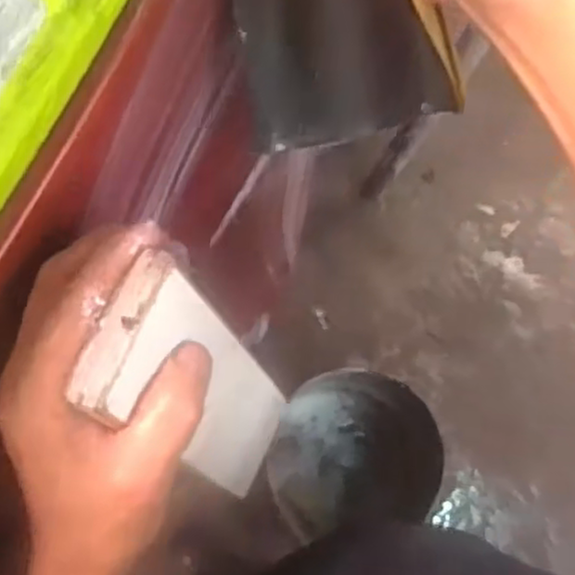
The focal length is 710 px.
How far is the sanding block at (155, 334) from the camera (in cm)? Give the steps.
Edges: (99, 318), (280, 417)
Actual size ≈ 9.5 cm
Apparent size = √((280 - 99)² + (417 - 318)²) = 206 px
Depth = focal length × actual size / apparent size = 710 × 9.5 / 206 = 32.7 cm
